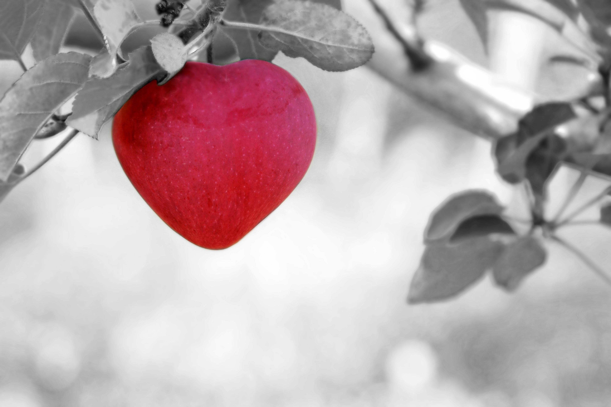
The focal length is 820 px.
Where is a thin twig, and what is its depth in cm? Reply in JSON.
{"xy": [50, 154], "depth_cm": 32.0}
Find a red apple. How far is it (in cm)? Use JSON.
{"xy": [217, 147], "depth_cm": 30.1}
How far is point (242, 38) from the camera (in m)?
0.35
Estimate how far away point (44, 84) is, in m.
0.27
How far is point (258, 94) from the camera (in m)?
0.30
